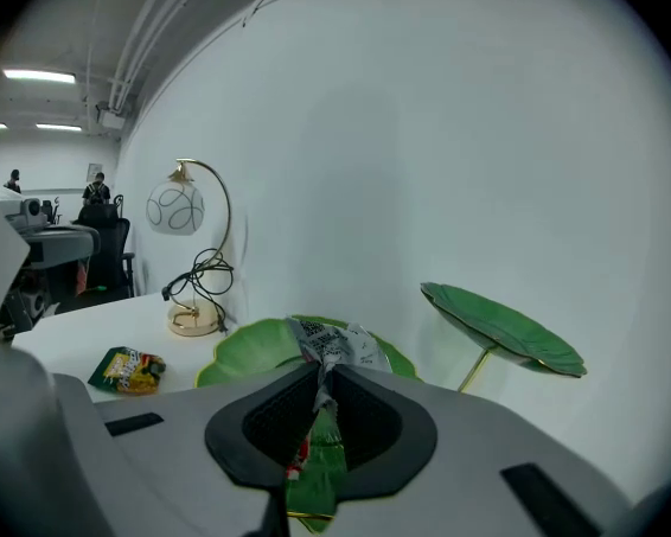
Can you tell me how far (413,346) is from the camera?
0.914 feet

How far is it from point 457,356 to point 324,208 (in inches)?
13.66

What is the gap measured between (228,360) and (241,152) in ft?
1.62

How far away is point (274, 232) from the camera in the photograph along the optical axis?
0.37 m

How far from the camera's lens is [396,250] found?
0.28 meters

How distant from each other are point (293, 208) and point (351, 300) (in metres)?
0.21

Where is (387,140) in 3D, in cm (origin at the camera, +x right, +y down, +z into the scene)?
(8.8, -21.6, 26.3)

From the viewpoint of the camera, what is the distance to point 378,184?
27.8cm

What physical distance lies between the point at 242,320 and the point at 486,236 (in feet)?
1.84

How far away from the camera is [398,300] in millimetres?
284

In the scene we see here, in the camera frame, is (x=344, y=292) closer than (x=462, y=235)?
No

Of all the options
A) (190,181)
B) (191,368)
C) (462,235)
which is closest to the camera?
(462,235)

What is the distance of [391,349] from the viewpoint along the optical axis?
7.93 inches

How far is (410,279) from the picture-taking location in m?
0.27

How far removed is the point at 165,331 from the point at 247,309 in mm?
224

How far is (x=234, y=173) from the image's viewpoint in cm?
40.8

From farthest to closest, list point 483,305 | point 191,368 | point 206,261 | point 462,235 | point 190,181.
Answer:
point 206,261 → point 190,181 → point 191,368 → point 462,235 → point 483,305

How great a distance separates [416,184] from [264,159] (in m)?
0.33

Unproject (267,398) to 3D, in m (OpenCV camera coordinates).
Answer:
(-0.027, 0.053, 0.059)

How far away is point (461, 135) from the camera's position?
0.21 m

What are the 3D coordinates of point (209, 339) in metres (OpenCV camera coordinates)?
(-0.308, 0.173, 0.360)

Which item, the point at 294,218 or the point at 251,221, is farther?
the point at 251,221

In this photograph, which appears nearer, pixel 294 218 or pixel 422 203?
pixel 422 203
